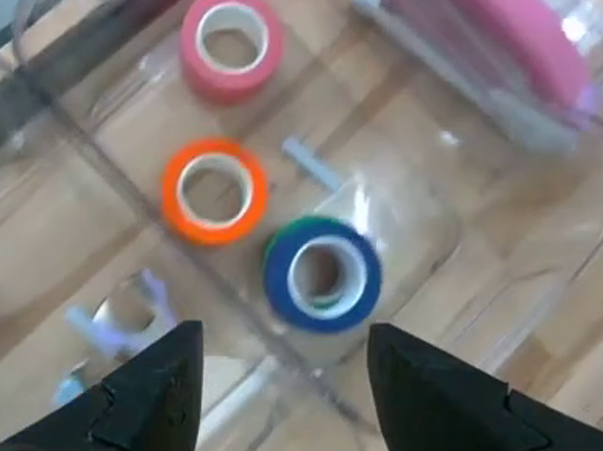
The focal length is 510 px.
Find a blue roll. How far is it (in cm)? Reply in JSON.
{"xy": [324, 233], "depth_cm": 27.1}
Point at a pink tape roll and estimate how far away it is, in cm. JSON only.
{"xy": [227, 10], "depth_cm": 29.8}
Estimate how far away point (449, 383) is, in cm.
7.7
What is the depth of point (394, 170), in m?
0.335
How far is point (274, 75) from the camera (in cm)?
32.7
